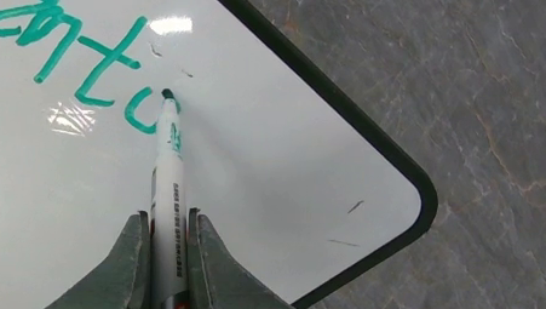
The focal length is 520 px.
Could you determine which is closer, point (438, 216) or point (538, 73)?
point (438, 216)

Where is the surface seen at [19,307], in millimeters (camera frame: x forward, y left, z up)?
(236, 123, -75)

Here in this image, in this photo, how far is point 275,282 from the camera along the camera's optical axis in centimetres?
22.2

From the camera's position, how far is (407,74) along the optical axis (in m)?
0.404

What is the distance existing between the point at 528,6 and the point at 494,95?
0.261ft

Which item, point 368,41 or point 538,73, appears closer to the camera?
point 368,41

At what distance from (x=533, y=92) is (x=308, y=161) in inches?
13.14

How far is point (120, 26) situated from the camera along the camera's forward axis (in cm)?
16.9

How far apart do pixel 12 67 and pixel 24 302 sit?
12.2 centimetres

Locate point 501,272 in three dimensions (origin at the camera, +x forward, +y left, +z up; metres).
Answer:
(0.446, -0.176, -0.093)

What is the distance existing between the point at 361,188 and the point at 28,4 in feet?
0.437

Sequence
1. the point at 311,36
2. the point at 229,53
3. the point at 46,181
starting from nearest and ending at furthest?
the point at 229,53, the point at 46,181, the point at 311,36

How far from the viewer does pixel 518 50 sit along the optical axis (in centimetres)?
45.4

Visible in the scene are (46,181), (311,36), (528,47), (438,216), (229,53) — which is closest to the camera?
(229,53)

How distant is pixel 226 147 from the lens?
191mm

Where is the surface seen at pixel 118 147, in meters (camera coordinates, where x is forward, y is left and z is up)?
(0.191, 0.058, 0.003)

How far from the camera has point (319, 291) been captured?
223 mm

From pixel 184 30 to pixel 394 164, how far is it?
8.7 cm

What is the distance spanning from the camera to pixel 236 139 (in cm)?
18.9

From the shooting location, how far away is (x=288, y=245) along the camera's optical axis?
0.696ft

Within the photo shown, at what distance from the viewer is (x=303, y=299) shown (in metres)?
0.226
